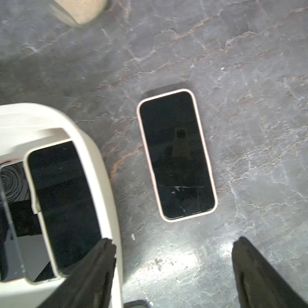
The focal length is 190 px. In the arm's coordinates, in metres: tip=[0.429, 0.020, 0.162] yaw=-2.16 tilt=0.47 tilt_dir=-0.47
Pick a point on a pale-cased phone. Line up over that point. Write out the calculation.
Pale-cased phone: pixel (176, 154)
Going straight down, the gripper lands at: (182, 182)
Offset right in the picture: about -0.008 m
Offset up in the picture: about 0.033 m
Picture right, in the arm's axes = (cos(yaw), sin(yaw)) = (cos(-2.16), sin(-2.16)) = (-0.556, -0.831)
Picture up, in the arm's axes = (-sin(yaw), cos(yaw)) = (0.831, -0.556)
Move = offset right * picture right + offset up * picture up = -0.008 * (-0.556, -0.831) + 0.033 * (0.831, -0.556) = (0.032, -0.012) m
Target = tip + move = (0.429, 0.020) + (0.032, -0.012) = (0.461, 0.008) m
Length of the move = sqrt(0.032^2 + (-0.012)^2) = 0.034 m
Lined up to begin with (within 0.02 m)? 0.034 >= 0.02, so no
